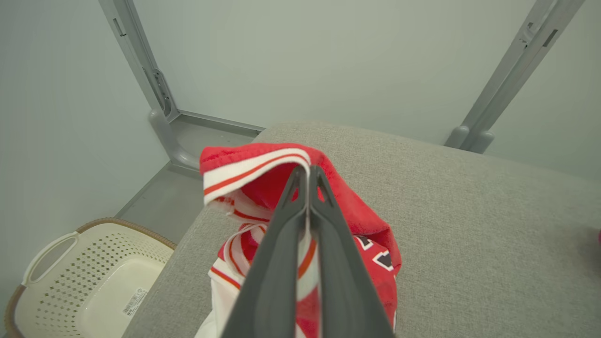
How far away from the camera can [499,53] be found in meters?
0.48

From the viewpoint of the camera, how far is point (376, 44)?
1.780ft

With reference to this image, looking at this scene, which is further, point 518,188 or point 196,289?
point 518,188

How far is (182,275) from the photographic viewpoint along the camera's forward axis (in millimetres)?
224

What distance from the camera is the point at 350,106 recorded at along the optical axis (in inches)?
26.53

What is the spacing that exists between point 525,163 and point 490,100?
0.785 ft

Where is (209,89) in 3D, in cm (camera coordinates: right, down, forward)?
(-30.9, -24.8, 78.7)

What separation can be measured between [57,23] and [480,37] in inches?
31.32

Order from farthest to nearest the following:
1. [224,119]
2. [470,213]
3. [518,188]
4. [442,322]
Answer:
[224,119]
[518,188]
[470,213]
[442,322]

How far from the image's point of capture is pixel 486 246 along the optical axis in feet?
0.78

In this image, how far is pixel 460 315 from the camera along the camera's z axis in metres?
0.20

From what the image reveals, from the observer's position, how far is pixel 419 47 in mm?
519

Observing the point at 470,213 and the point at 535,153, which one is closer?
the point at 470,213

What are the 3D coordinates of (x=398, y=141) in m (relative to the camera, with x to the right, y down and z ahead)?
(0.164, -0.034, 0.379)

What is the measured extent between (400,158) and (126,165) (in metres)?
0.62

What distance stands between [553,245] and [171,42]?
947 mm

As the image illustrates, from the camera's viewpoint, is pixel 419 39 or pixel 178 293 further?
pixel 419 39

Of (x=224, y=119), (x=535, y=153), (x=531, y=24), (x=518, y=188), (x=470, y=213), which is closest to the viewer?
(x=470, y=213)

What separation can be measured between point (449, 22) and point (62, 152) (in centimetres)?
81.6

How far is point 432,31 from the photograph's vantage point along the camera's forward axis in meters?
0.49

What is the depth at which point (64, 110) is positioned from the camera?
1.319 feet

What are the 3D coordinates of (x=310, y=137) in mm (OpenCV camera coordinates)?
(18, -39, 375)

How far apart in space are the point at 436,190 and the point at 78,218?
68.6 centimetres
